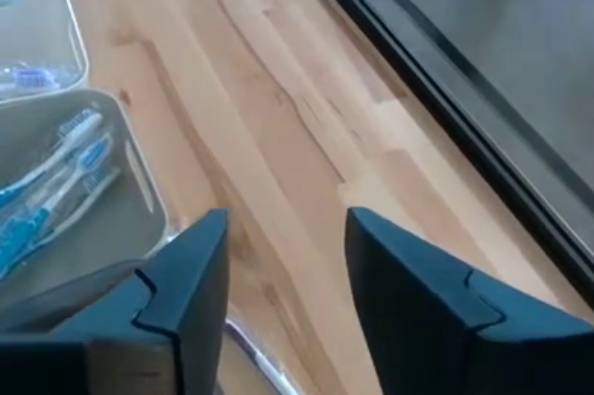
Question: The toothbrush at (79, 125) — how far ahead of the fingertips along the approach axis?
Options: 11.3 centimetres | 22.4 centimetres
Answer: 22.4 centimetres

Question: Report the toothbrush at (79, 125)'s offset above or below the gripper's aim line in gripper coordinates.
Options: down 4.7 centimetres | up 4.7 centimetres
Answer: down 4.7 centimetres

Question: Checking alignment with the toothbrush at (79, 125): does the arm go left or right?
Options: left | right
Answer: left

